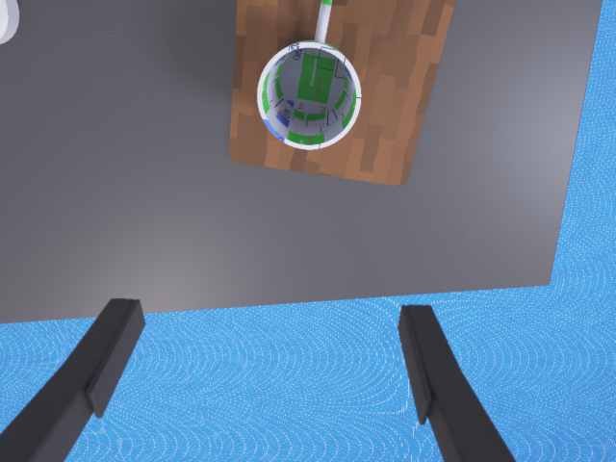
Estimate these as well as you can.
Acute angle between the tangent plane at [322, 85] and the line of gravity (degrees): 90°
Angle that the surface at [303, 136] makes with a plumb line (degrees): 2°
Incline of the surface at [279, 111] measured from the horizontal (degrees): 86°
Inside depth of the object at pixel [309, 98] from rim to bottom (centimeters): 11.3 centimeters
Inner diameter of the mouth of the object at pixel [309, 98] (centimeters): 9.1 centimeters
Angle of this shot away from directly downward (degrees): 28°
